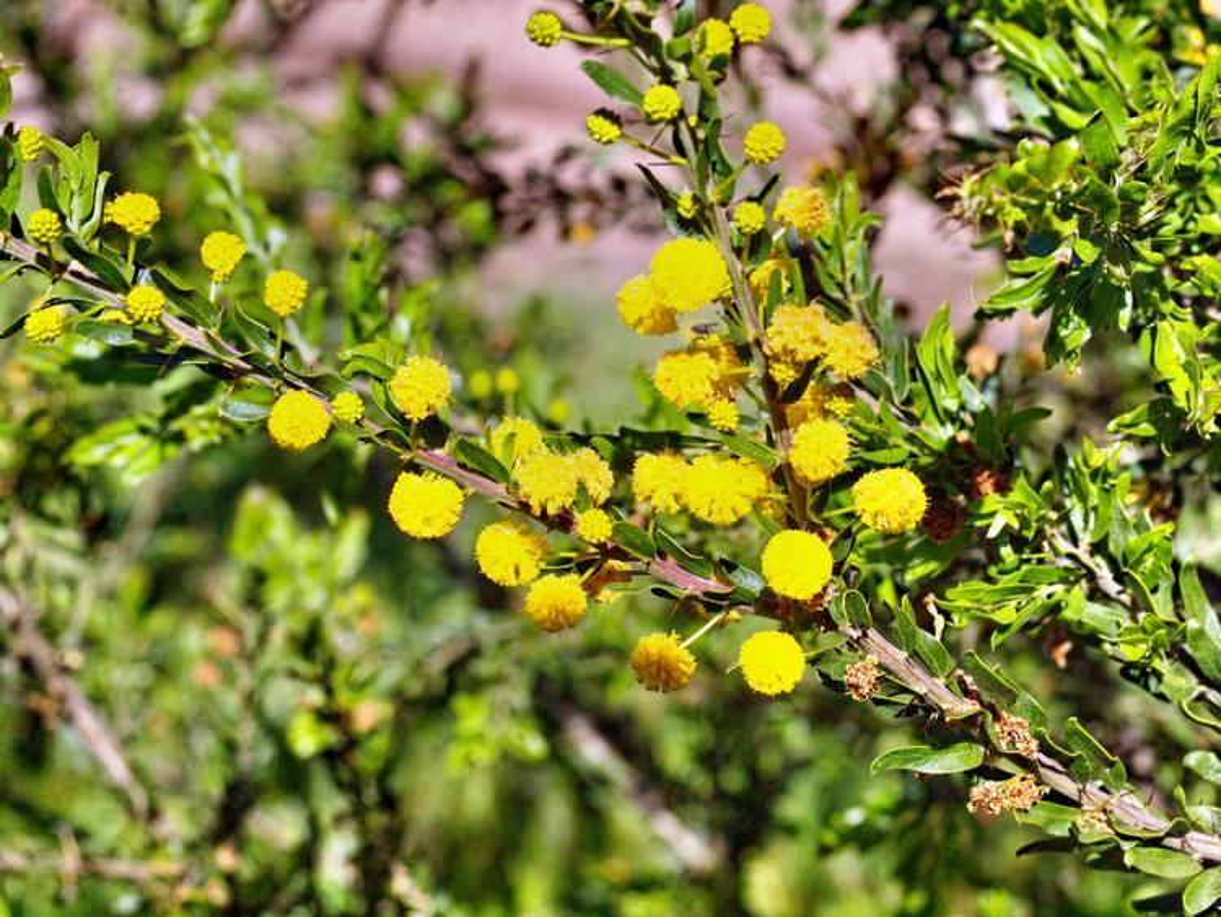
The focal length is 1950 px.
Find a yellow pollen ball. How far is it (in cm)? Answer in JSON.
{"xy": [689, 274], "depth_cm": 23.3}
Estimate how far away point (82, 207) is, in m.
0.244
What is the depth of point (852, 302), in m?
0.276
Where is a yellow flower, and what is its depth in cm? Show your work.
Position in the image: (722, 489)
Opposite edges: (682, 494), (765, 482)
Apparent span = sqrt((765 - 682)**2 + (494 - 482)**2) = 84 px
Actual span ~ 1.0 cm
Depth = focal length * actual span / apparent span = 1950 * 1.0 / 84 = 23.2 cm
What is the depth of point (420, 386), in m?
0.238
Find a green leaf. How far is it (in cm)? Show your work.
Position in the image: (932, 759)
Opposite edges: (873, 763), (982, 756)
Apparent span = sqrt((982 - 873)**2 + (763 - 756)**2) = 109 px
Actual span ~ 1.3 cm
Depth = focal length * actual span / apparent span = 1950 * 1.3 / 109 = 23.3 cm
